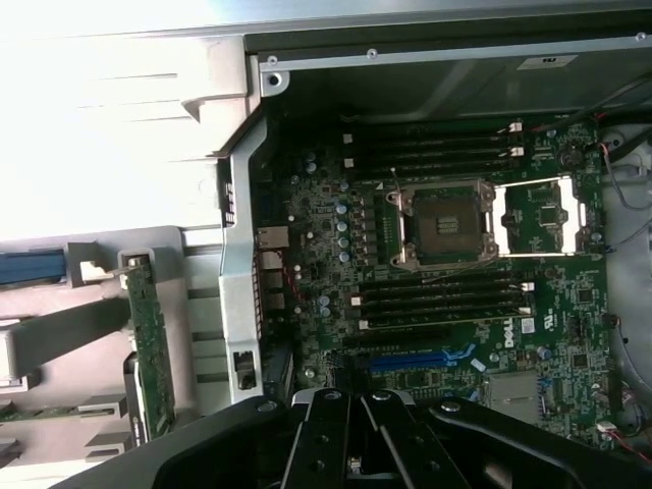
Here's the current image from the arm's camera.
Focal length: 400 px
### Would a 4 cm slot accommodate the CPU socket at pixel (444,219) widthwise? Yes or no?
No

